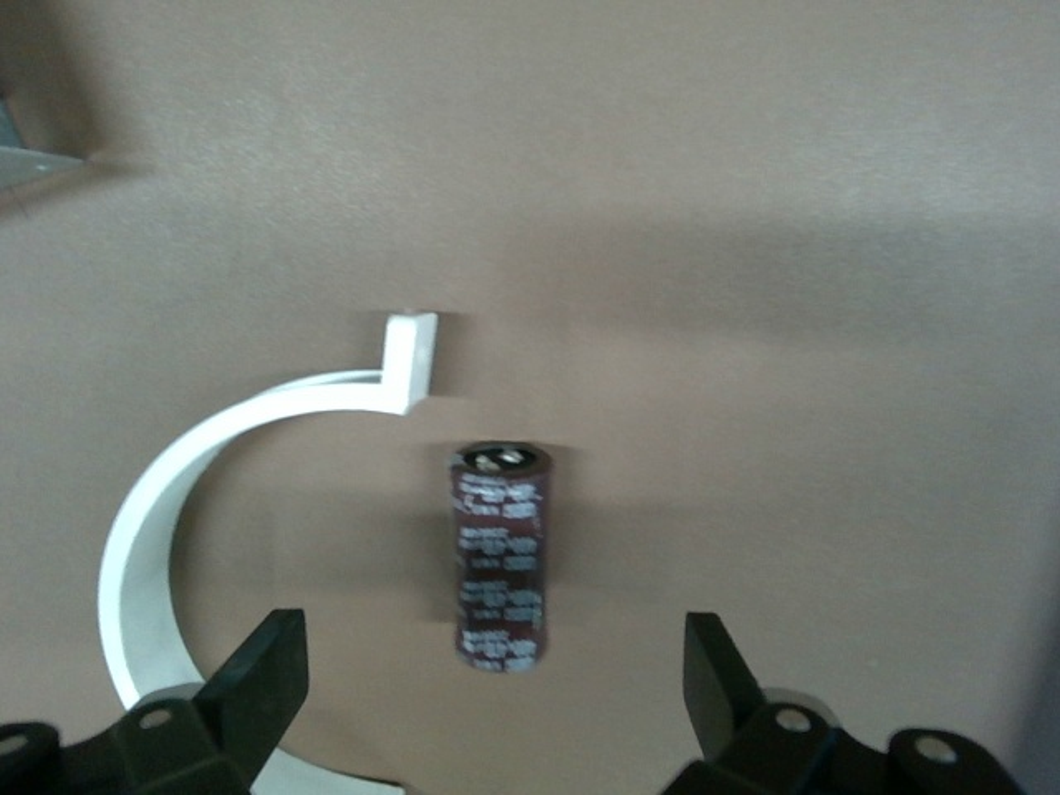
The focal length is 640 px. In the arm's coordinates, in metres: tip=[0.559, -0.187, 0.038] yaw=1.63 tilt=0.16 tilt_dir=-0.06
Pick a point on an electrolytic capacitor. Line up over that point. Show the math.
Electrolytic capacitor: pixel (501, 555)
Where the gripper would land: (499, 609)
Offset right in the picture ≈ 0.001 m
Offset up in the picture ≈ 0.017 m
Picture right, in the arm's axes = (cos(yaw), sin(yaw)) = (cos(1.63), sin(1.63)) = (-0.059, 0.998)
Picture up, in the arm's axes = (-sin(yaw), cos(yaw)) = (-0.998, -0.059)
Move = offset right × picture right + offset up × picture up = 0.001 × (-0.059, 0.998) + 0.017 × (-0.998, -0.059) = (-0.017, 0.000) m
Target = tip + move = (0.559, -0.187) + (-0.017, 0.000) = (0.542, -0.187) m
Length of the move = √((-0.017)² + 0.000²) = 0.017 m
Already lined up (within 0.02 m)? 0.017 < 0.02, so yes
